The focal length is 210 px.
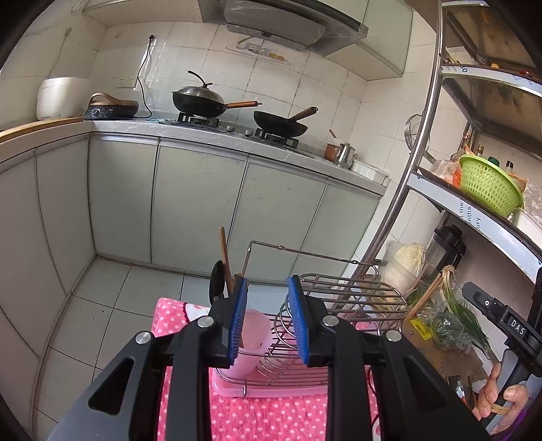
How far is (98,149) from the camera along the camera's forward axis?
65.4 cm

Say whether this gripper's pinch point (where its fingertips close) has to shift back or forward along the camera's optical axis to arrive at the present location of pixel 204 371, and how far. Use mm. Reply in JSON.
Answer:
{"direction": "back", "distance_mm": 76}

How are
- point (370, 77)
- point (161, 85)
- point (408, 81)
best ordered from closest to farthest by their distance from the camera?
1. point (408, 81)
2. point (161, 85)
3. point (370, 77)

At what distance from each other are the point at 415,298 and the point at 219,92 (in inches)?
58.28

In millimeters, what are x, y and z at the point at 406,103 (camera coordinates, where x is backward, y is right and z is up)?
(-865, 815, 744)

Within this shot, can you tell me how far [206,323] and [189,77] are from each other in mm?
1475

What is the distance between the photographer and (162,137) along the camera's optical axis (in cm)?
72.0

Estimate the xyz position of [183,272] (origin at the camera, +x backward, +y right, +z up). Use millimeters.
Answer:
(-1089, -482, -241)

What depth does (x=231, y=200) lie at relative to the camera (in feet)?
3.042

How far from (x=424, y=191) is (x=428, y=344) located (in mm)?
437

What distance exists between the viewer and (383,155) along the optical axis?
107.4 centimetres

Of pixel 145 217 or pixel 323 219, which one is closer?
pixel 145 217

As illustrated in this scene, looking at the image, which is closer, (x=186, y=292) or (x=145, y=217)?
(x=145, y=217)

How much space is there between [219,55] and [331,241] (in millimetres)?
1385

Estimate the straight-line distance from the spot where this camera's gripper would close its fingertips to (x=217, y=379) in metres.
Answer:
0.246

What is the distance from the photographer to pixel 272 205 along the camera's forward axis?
3.208 ft

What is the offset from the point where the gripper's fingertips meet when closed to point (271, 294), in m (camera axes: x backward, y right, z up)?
(-1.077, 0.014, -0.350)

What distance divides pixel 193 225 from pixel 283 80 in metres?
1.102

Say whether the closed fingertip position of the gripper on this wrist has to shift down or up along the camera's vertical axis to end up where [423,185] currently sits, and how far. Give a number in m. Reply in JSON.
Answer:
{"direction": "up", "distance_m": 0.155}

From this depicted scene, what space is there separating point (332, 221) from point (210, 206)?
62.9 centimetres

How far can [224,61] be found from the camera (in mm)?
1011

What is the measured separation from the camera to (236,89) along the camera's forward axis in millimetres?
1127

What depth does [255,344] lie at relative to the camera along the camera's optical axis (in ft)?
0.685

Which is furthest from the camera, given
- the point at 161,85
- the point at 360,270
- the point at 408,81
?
the point at 161,85

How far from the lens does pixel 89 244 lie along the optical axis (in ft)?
2.684

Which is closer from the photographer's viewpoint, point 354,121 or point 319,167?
point 319,167

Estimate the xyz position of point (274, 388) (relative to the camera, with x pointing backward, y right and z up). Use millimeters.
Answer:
(-265, 9, -254)
